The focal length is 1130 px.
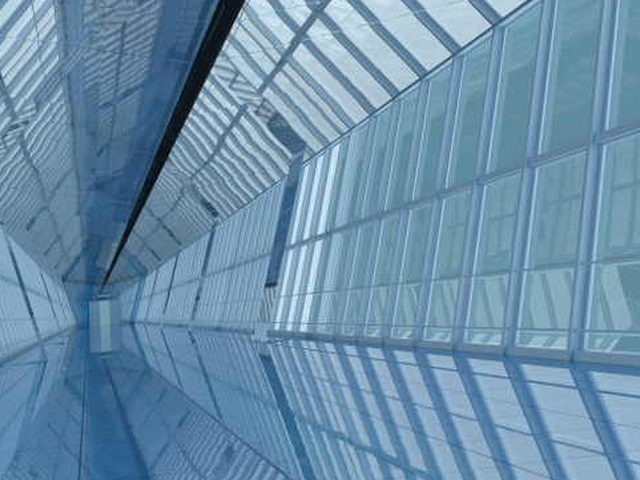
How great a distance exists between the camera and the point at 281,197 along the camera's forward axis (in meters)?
36.5

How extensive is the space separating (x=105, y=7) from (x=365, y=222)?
1293 centimetres

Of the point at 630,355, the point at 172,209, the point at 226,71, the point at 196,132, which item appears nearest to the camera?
the point at 630,355

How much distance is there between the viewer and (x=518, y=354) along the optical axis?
555 inches

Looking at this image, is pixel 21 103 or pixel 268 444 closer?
pixel 268 444

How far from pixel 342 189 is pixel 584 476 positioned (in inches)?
839

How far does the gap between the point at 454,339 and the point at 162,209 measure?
19.6 m

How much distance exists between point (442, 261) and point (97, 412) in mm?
22685

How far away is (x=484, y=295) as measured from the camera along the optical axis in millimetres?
31771

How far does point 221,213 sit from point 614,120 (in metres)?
16.6

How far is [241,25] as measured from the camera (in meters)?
11.7

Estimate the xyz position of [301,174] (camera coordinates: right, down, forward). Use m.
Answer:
(-0.43, -1.51, 26.92)

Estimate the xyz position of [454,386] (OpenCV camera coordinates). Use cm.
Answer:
(115, 119, 1058)

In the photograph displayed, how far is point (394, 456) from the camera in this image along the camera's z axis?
648 cm

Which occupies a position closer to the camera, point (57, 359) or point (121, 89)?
point (121, 89)

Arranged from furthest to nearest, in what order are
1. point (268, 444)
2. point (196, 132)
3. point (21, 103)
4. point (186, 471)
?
1. point (196, 132)
2. point (21, 103)
3. point (268, 444)
4. point (186, 471)

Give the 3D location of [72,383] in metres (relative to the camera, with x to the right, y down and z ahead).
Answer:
(-3.33, 1.84, 16.10)

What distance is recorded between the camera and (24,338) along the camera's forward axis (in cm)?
2555

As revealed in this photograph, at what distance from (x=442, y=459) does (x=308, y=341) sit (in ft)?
60.9

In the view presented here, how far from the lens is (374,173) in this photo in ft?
128

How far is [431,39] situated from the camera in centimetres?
1642

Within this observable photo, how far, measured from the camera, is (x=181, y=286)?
64.3 metres

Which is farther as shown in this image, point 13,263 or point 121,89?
point 13,263
